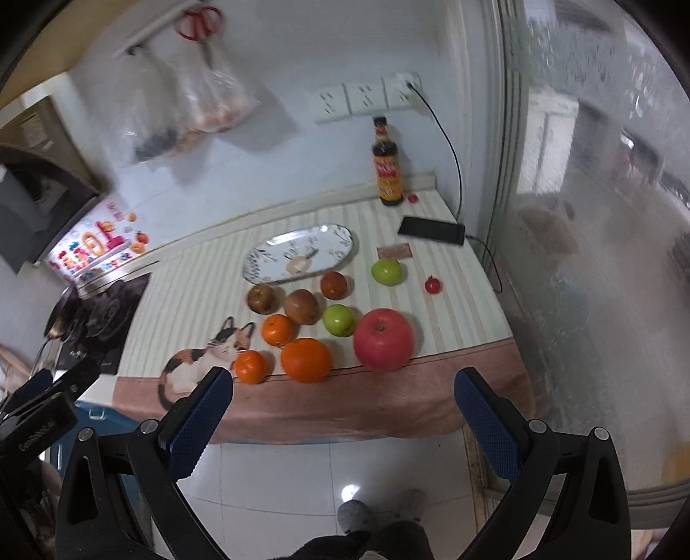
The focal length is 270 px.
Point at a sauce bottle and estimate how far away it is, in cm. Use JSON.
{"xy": [389, 172], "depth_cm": 60.3}
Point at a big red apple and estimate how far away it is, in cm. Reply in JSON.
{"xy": [382, 339], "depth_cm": 39.6}
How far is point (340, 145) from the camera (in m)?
0.60
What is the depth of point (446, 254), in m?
0.56
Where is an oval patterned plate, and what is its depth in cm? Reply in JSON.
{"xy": [299, 254], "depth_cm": 63.3}
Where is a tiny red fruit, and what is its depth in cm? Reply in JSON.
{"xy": [433, 285], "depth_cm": 49.3}
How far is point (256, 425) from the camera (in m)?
0.46
